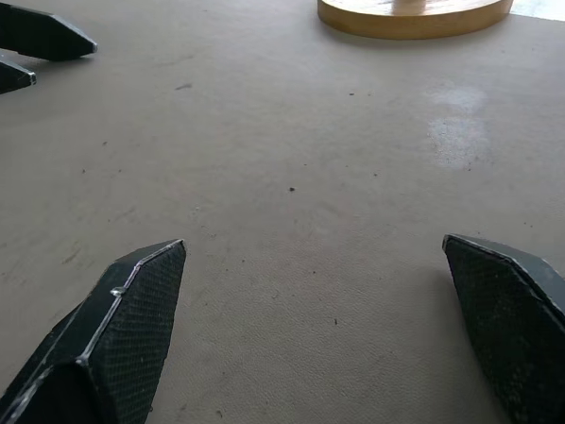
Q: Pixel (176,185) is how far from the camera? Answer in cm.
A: 13.6 cm.
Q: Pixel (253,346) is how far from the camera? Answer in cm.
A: 9.5 cm.
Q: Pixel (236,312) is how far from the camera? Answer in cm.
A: 10.2 cm.
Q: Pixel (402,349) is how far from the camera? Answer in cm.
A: 9.2 cm.
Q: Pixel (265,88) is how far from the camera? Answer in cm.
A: 19.3 cm.
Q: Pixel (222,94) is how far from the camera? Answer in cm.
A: 18.5 cm.
